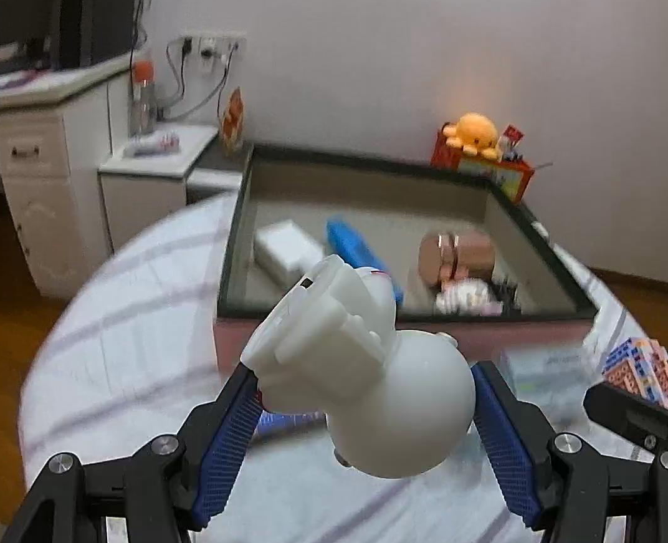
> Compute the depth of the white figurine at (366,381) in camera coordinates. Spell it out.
Ninety millimetres
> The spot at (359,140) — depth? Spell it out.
One thousand three hundred forty-four millimetres
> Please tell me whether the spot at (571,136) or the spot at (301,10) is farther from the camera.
The spot at (571,136)
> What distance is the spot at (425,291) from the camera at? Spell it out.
Three hundred twenty-two millimetres
